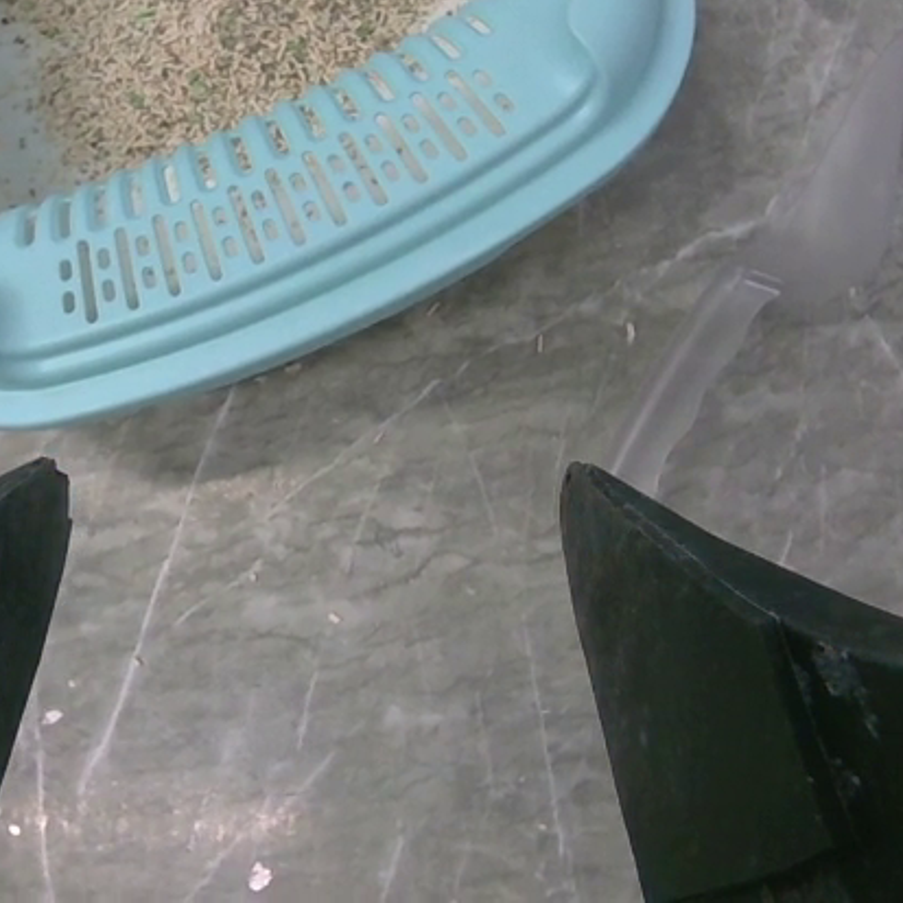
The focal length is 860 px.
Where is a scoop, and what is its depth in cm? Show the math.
Position in the image: (818, 245)
Opposite edges: (751, 243), (830, 301)
Span in the image = sqrt((830 - 751)**2 + (301 - 243)**2) = 98 px
True span ~ 3.9 cm
Distance = focal length * true span / span in the image = 860 * 3.9 / 98 = 34.2 cm
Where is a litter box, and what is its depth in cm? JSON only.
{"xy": [22, 300], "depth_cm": 28.5}
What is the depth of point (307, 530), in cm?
36.1
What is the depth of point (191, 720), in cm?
35.0
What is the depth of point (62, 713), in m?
0.358
